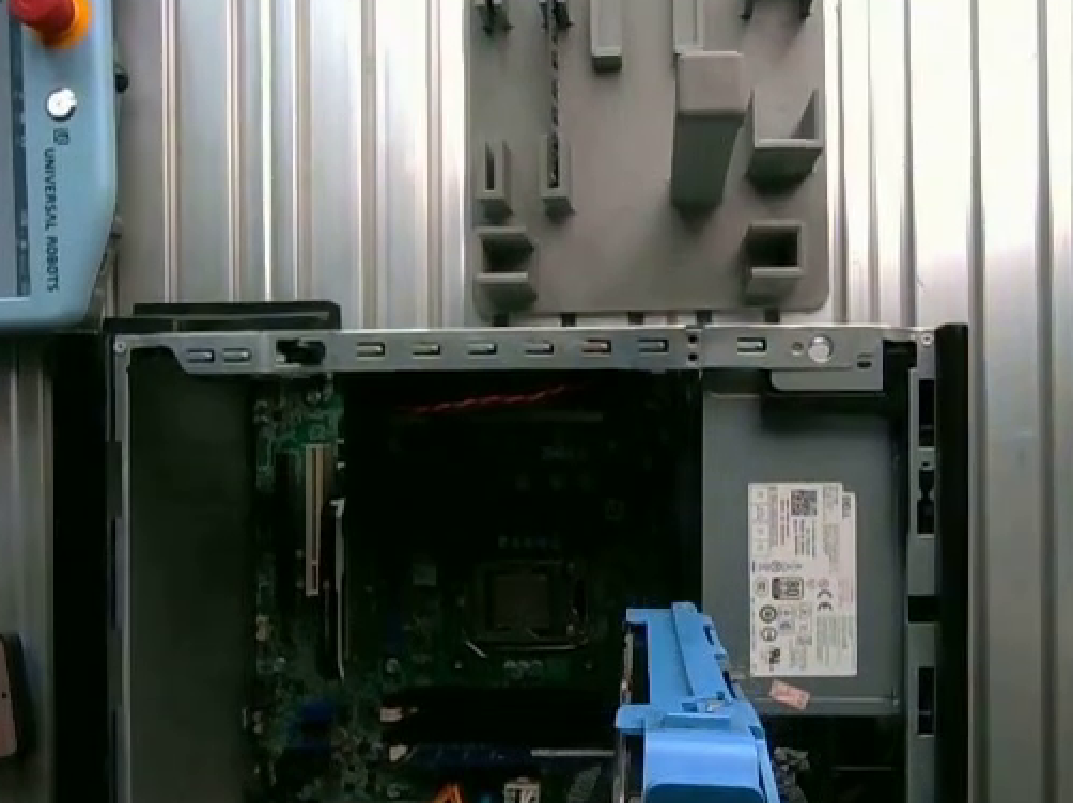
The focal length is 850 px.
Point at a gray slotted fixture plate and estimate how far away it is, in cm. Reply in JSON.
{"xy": [614, 255], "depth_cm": 48.9}
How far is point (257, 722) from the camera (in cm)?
47.6
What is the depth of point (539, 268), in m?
0.489
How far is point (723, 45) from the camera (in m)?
0.484
